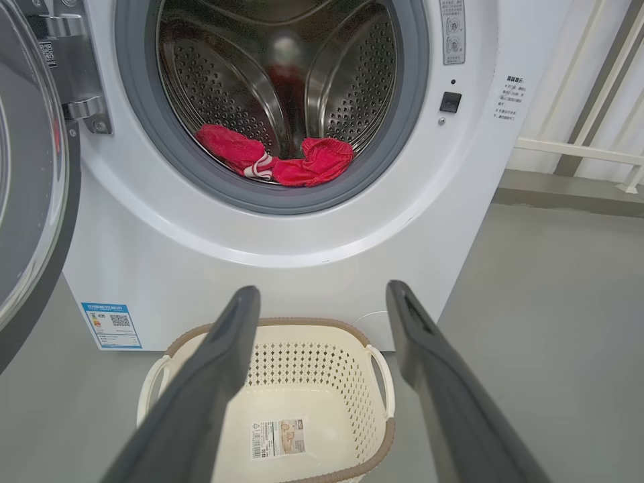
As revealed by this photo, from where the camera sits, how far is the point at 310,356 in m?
0.529

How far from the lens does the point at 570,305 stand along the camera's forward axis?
0.797 meters

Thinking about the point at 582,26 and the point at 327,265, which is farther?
the point at 582,26

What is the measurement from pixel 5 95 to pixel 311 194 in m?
0.299

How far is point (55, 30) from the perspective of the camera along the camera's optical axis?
0.279 metres

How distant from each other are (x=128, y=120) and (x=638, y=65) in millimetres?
1744

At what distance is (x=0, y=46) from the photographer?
198 millimetres

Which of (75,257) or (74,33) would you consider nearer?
(74,33)

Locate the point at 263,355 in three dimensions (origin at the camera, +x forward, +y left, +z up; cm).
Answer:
(51.8, 9.2, -17.8)

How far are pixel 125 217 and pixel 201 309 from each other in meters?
0.178

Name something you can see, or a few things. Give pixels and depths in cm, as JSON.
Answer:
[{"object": "cream basket", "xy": [340, 365], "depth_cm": 52.6}, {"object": "white railing", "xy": [642, 154], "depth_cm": 134.9}, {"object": "white washing machine", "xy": [305, 248], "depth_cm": 47.7}]

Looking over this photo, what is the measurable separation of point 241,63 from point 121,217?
14.67 inches

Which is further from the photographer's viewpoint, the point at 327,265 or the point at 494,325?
the point at 494,325

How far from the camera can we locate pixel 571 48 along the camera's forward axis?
110.7 cm

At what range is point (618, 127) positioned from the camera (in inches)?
51.05

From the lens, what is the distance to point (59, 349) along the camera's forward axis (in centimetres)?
56.5

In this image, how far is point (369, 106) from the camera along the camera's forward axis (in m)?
0.689

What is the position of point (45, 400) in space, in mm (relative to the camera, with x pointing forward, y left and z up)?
(491, 417, -241)
